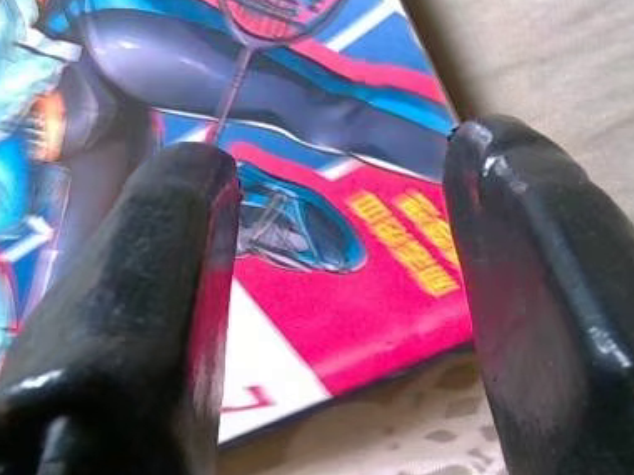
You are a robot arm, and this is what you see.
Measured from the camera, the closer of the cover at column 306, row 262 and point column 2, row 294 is the cover at column 306, row 262.
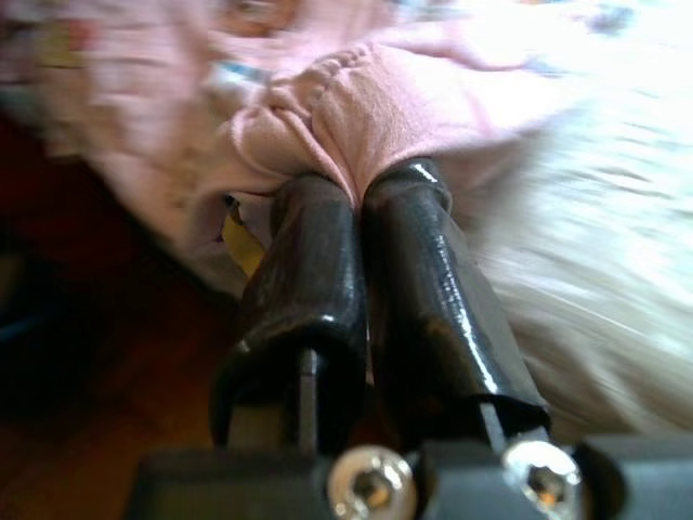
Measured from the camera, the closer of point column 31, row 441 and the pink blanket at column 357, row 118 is the pink blanket at column 357, row 118.
